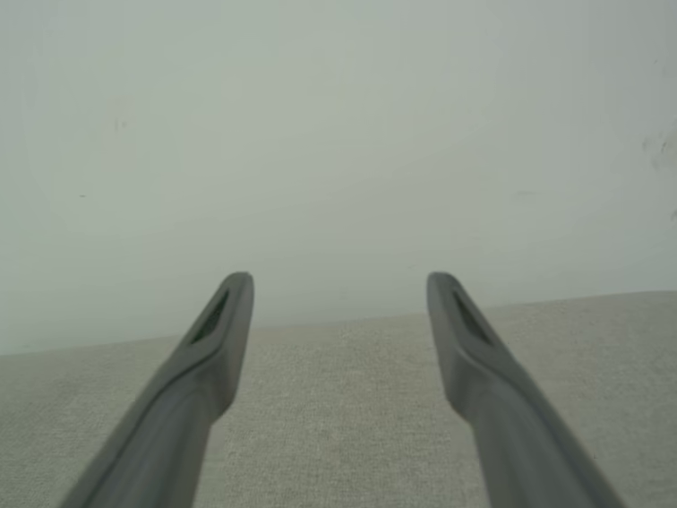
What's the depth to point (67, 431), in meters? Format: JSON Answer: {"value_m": 0.368}
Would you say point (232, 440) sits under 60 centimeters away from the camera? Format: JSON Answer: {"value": true}
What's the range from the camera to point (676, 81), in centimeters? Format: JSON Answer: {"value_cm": 53.2}
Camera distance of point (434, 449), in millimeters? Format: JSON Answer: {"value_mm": 287}
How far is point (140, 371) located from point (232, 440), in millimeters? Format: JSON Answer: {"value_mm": 180}
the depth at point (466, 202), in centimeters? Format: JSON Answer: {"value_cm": 61.4}
